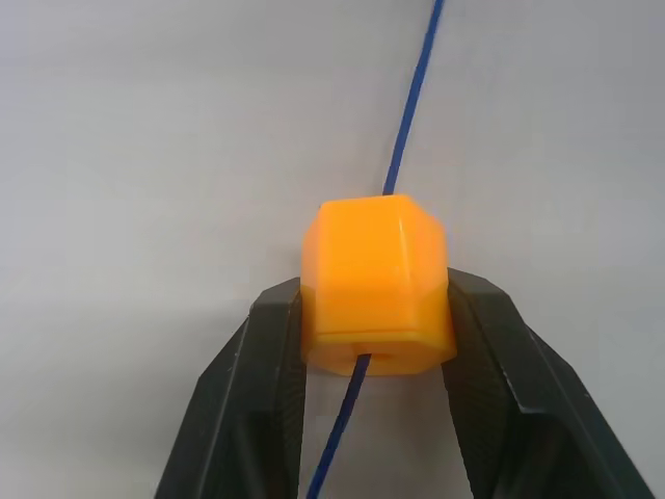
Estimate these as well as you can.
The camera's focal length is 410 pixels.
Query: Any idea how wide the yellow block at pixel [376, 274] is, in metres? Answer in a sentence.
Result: Edge to edge, the yellow block at pixel [376, 274] spans 0.03 metres.
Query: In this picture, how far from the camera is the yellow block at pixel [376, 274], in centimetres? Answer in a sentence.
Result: The camera sees the yellow block at pixel [376, 274] at a depth of 8 centimetres.
